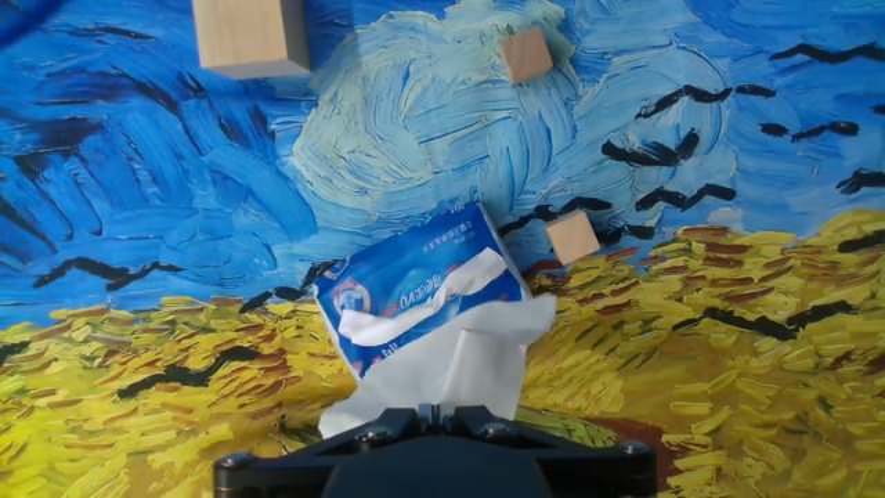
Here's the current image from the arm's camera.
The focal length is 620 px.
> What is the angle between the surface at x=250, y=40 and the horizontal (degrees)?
1
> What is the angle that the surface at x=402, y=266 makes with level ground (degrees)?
28
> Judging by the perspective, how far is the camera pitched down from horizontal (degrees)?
83
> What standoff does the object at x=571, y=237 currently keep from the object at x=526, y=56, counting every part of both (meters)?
0.10
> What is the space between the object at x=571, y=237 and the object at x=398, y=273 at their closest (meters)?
0.03
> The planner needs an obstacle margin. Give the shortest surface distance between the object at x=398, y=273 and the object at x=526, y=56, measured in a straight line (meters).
0.09
